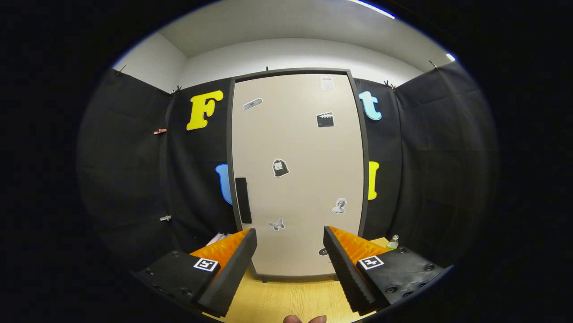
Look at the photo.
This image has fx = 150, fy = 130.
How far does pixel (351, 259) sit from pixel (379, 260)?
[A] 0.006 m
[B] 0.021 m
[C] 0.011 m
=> B
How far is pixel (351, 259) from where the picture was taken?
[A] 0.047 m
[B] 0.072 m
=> B
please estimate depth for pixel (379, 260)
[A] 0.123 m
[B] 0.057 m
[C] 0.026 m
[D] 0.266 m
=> B
